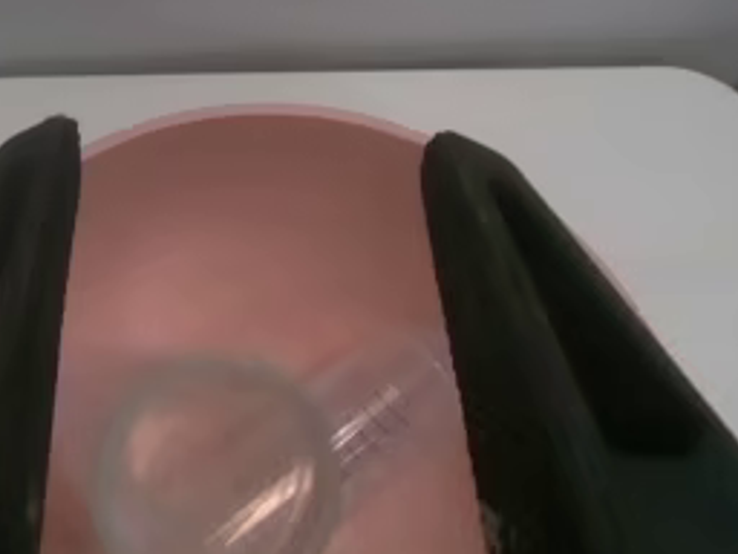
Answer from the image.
The distance between the camera and the round pink bowl at pixel (252,246) comes out to 9 inches.
Pixel (171,105) has a depth from the camera of 11 inches.
As far as I can tell, pixel (390,128) is 8 inches from the camera.
Pixel (255,399) sits 9 inches from the camera.
From the lens, pixel (416,396) is about 9 inches away.
When pixel (234,440) and pixel (191,145) are compared by camera distance, the farther is pixel (234,440).
